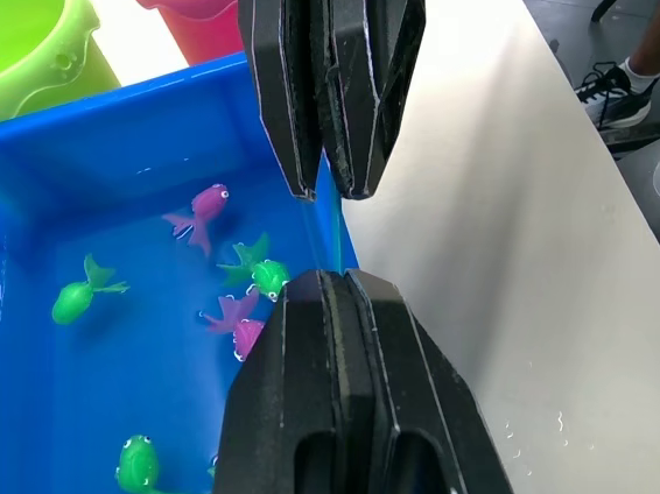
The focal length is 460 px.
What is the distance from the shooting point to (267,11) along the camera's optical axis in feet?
0.288

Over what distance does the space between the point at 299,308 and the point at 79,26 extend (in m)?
0.253

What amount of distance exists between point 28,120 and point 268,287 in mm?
141

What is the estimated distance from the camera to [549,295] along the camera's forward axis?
25.0 cm

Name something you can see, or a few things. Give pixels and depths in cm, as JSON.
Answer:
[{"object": "toy fish", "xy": [84, 298], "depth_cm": 22.3}]

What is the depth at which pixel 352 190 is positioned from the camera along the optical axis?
8.9 centimetres

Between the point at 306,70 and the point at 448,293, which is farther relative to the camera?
the point at 448,293

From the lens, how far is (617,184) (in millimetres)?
278

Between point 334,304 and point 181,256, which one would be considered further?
point 181,256

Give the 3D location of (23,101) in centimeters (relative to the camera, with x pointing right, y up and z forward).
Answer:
(-15.7, 7.5, 23.2)

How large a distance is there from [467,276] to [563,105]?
0.152 metres

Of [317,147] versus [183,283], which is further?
[183,283]

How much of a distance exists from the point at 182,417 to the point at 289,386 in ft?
0.567

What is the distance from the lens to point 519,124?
1.028 ft

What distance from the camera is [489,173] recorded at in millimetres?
296

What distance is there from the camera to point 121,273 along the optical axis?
246 mm

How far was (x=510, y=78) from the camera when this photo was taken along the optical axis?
336 mm

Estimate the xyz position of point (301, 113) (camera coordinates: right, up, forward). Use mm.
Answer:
(-6, 26, 89)
